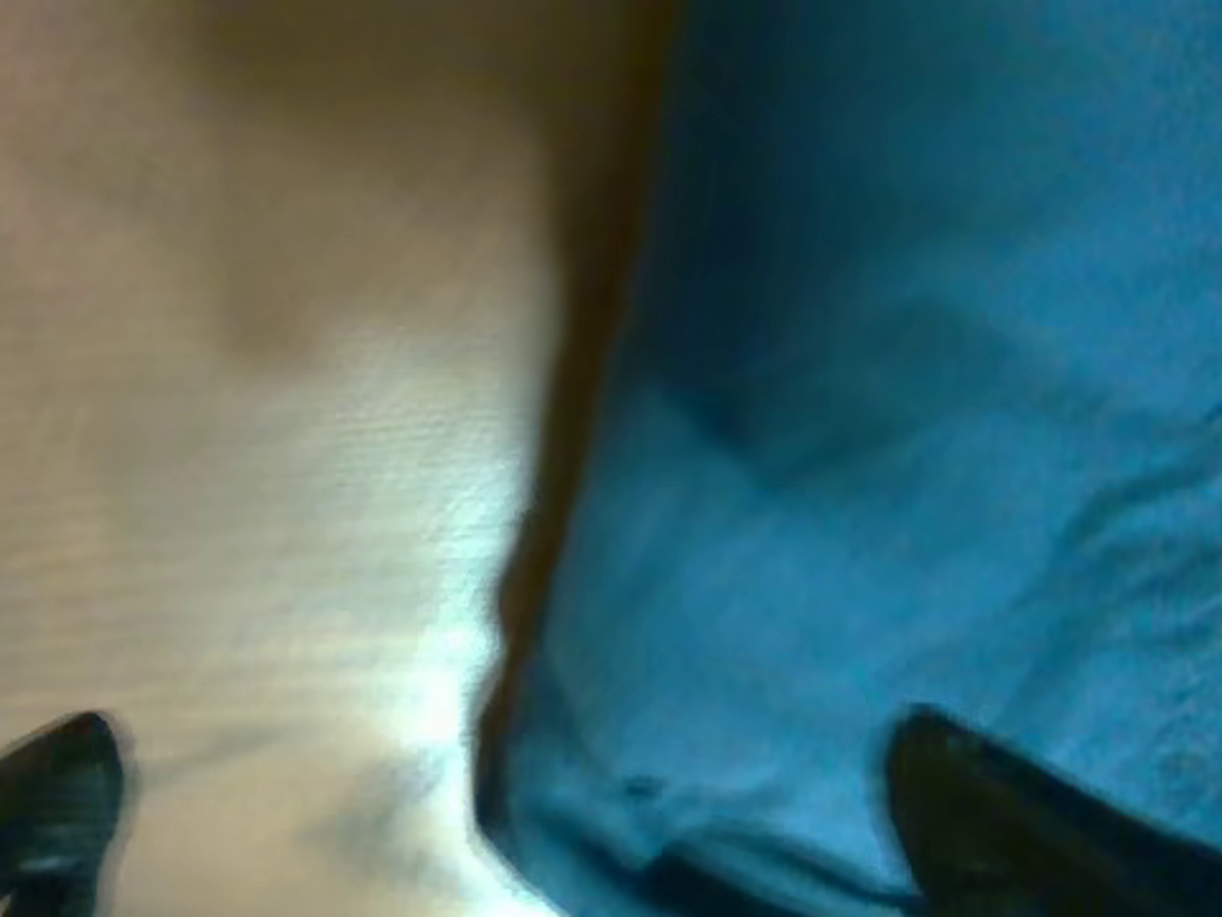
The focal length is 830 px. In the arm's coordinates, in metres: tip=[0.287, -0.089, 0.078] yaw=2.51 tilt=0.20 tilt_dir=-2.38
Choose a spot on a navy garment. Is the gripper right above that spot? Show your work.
Navy garment: at (948, 495)
Going straight down, the gripper lands at: (486, 511)
Error right in the picture ≈ 0.098 m
Error up in the picture ≈ 0.006 m
Picture right, in the arm's axes = (cos(yaw), sin(yaw)) = (cos(2.51), sin(2.51)) = (-0.807, 0.590)
Picture up, in the arm's axes = (-sin(yaw), cos(yaw)) = (-0.590, -0.807)
Move = error right × picture right + error up × picture up = 0.098 × (-0.807, 0.590) + 0.006 × (-0.590, -0.807) = (-0.083, 0.053) m
Goal = tip + move = (0.287, -0.089) + (-0.083, 0.053) = (0.204, -0.036) m
Distance to move = √((-0.083)² + 0.053²) = 0.098 m
Lined up (within 0.02 m)? 0.098 ≥ 0.02, so no
